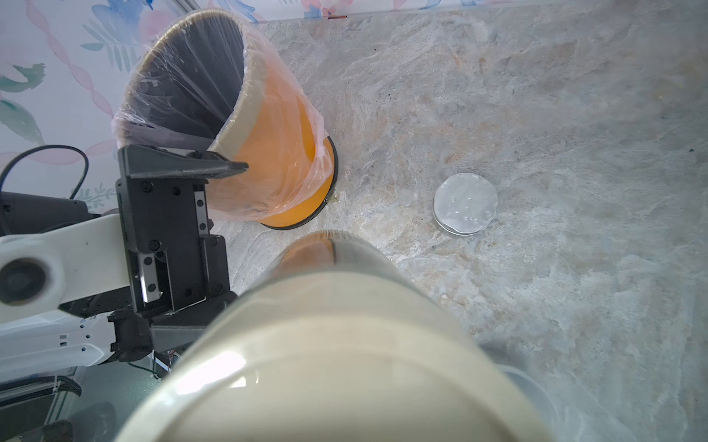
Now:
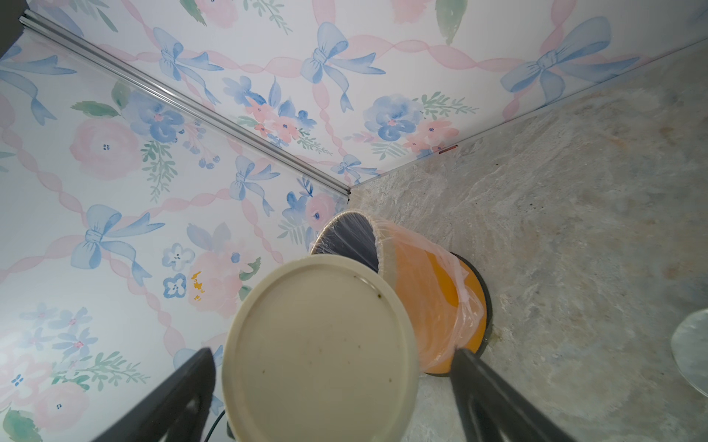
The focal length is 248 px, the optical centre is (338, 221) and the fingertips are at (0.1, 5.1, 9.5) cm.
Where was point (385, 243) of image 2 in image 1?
[255, 55]
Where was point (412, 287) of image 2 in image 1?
[277, 121]
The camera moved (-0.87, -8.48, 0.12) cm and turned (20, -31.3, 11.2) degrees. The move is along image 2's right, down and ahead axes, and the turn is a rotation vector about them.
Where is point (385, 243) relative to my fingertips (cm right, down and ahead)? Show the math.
Same point in image 1: (255, 55)
Lens distortion: small, but non-square pixels can throw off triangulation
Depth: about 33.4 cm
Right of the camera: about 6.2 cm
Down from the camera: about 2.8 cm
From the fingertips = (right, down, depth) - fingertips = (6.2, 2.8, 33.4) - (0.1, 5.1, 9.5) = (6.1, -2.3, 23.9) cm
Between the fingers? no
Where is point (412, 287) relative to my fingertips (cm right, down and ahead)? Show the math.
Same point in image 1: (277, 121)
Lens distortion: small, but non-square pixels can throw off triangulation
Depth: about 33.4 cm
Right of the camera: about 10.0 cm
Down from the camera: about 8.4 cm
From the fingertips = (right, down, depth) - fingertips = (10.0, 8.4, 33.4) - (0.1, 5.1, 9.5) = (9.9, 3.3, 23.9) cm
Between the fingers? no
